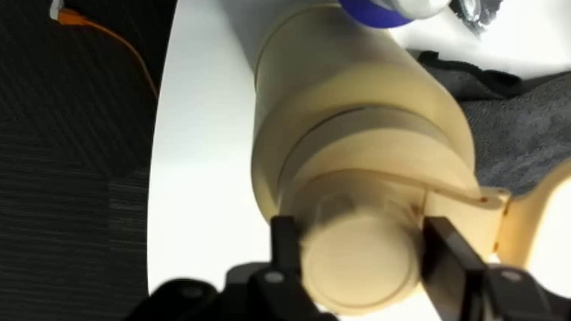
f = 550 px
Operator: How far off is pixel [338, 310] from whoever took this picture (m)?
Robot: 0.161 metres
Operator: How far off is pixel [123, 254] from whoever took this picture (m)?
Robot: 1.343 metres
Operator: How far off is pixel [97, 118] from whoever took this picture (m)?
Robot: 1.184 metres
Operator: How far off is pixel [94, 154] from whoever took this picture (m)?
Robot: 1.222 metres
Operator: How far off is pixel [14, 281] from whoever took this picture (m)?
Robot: 1.366 metres
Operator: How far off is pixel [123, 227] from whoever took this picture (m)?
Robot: 1.307 metres
